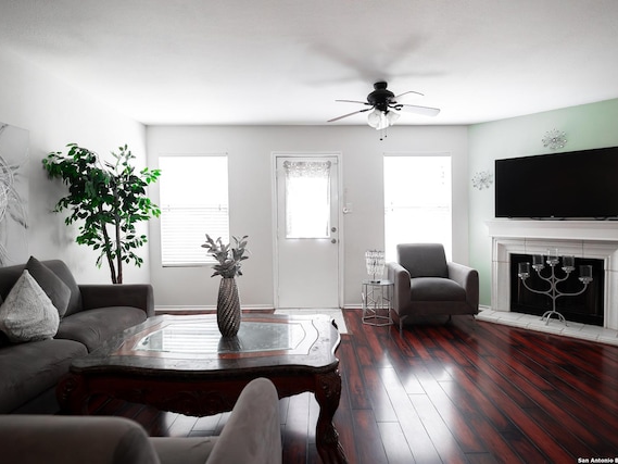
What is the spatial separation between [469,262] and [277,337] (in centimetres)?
376

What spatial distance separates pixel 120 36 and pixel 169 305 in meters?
3.52

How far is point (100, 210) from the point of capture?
3.41 m

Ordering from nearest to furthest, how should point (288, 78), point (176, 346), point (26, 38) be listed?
point (176, 346) < point (26, 38) < point (288, 78)

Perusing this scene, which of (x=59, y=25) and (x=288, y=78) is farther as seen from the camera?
(x=288, y=78)

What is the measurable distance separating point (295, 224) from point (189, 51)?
8.70ft

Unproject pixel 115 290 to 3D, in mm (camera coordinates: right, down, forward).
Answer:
(-1718, 523, 3227)

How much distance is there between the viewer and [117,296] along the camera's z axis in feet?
10.5

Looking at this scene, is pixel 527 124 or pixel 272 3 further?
pixel 527 124

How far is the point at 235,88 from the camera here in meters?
3.63

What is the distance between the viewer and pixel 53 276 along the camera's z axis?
109 inches

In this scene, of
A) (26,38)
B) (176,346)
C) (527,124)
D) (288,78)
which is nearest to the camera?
(176,346)

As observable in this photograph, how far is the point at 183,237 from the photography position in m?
5.05

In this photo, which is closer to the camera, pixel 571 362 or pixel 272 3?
pixel 272 3

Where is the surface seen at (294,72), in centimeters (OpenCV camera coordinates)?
(-12, -145, 322)

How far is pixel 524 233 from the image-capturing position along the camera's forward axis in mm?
4273

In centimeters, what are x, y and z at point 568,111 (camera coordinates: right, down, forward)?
(313, -145, 413)

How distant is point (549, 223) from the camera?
407 cm

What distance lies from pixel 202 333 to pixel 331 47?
2.32 metres

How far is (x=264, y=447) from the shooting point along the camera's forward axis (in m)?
1.04

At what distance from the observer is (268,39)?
266 cm

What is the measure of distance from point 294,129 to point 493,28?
9.72 ft

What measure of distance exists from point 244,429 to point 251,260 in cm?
410
